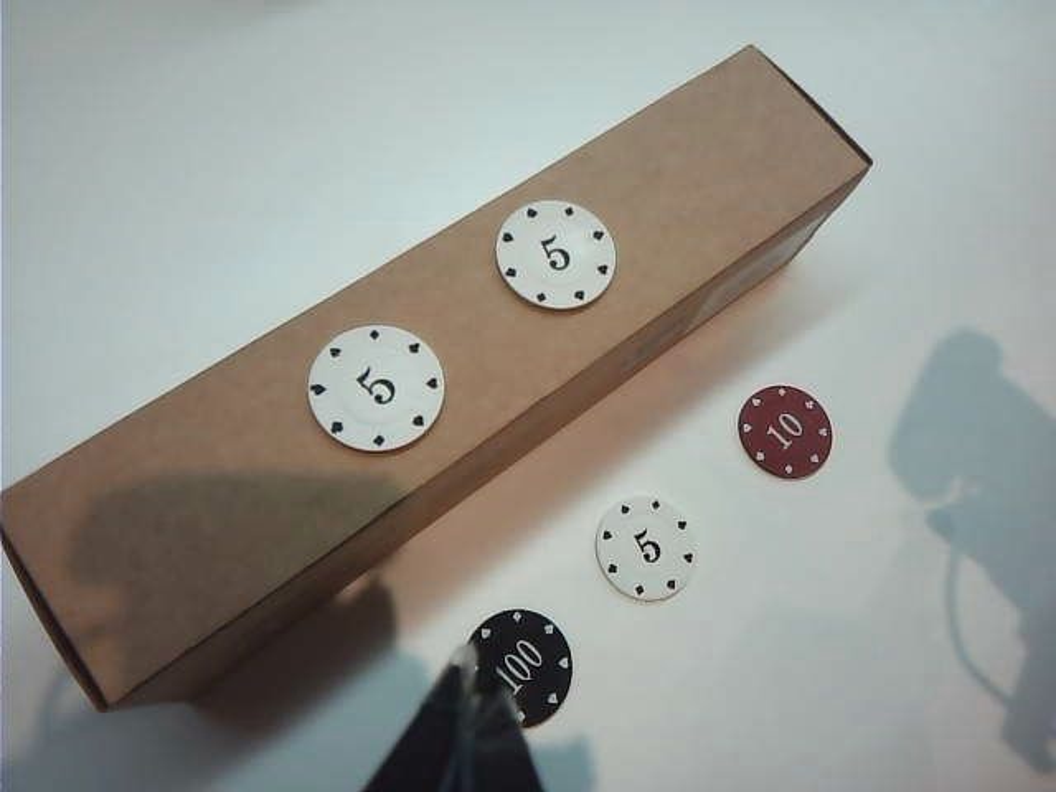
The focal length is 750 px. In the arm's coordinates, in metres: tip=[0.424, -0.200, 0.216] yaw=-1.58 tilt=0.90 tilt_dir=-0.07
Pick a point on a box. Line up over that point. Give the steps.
Box: at (167, 545)
Where the gripper would land: (468, 703)
Offset right in the picture ≈ -0.080 m
Offset up in the picture ≈ 0.036 m
Picture right, in the arm's axes = (cos(yaw), sin(yaw)) = (cos(-1.58), sin(-1.58)) = (-0.009, -1.000)
Picture up, in the arm's axes = (-sin(yaw), cos(yaw)) = (1.000, -0.009)
Move = offset right × picture right + offset up × picture up = -0.080 × (-0.009, -1.000) + 0.036 × (1.000, -0.009) = (0.037, 0.080) m
Target = tip + move = (0.424, -0.200) + (0.037, 0.080) = (0.461, -0.120) m
Distance to move = √(0.037² + 0.080²) = 0.088 m
Lined up before moving (within 0.02 m)? 0.088 ≥ 0.02, so no
